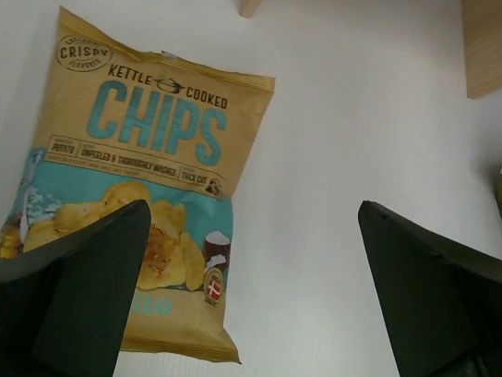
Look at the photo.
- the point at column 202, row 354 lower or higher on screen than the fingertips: lower
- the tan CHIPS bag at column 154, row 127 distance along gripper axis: 0.13 m
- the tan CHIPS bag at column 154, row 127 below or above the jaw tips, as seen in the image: above
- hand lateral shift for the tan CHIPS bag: left 0.09 m
